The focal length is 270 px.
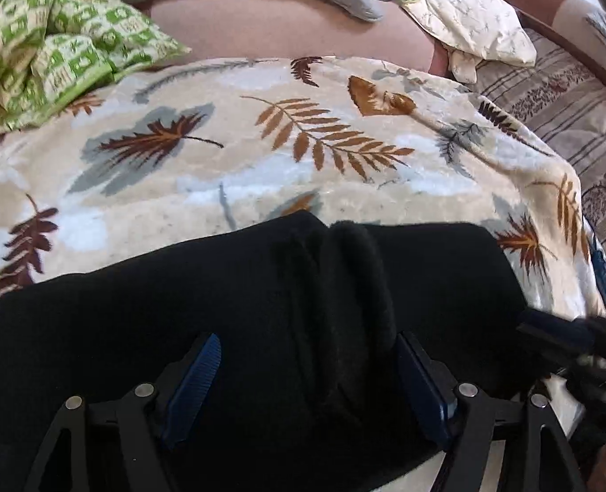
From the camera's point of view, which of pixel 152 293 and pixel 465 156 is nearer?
pixel 152 293

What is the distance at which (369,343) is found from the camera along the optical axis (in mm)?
110

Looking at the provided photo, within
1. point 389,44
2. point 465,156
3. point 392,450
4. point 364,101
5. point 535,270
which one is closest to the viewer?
point 392,450

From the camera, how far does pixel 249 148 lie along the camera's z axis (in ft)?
0.73

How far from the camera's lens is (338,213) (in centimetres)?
19.3

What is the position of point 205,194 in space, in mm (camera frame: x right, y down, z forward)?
(-69, -37, 183)

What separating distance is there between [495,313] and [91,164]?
339 millimetres

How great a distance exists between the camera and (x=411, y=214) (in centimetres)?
20.8

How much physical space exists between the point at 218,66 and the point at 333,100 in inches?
7.89

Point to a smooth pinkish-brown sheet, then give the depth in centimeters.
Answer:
[274, 29], 39.8 centimeters

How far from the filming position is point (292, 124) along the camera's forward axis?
25.8 cm

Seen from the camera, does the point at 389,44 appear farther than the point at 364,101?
Yes

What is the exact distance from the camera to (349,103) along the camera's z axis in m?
0.31

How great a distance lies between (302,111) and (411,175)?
0.14 meters

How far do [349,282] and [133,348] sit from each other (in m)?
0.10

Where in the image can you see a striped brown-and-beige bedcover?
(593, 140)

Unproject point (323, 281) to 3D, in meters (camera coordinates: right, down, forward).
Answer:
(0.009, 0.016, 0.120)

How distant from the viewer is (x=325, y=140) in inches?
9.79

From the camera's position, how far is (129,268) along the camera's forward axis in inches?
4.52
